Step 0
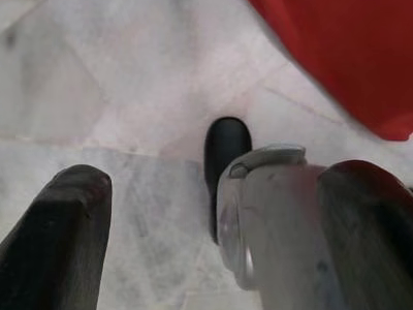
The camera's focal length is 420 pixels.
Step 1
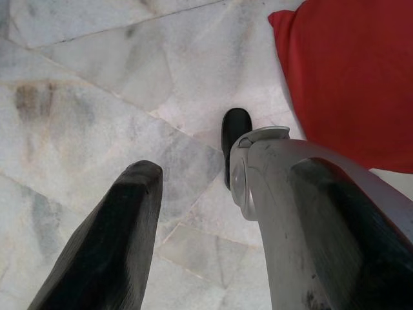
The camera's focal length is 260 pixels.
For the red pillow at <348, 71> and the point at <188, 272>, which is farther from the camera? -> The point at <188, 272>
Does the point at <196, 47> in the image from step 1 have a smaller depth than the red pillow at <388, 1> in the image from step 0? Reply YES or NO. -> NO
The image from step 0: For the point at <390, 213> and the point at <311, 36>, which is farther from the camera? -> The point at <311, 36>
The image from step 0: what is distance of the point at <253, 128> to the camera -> 608mm
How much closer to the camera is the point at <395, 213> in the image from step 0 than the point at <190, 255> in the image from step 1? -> 586mm
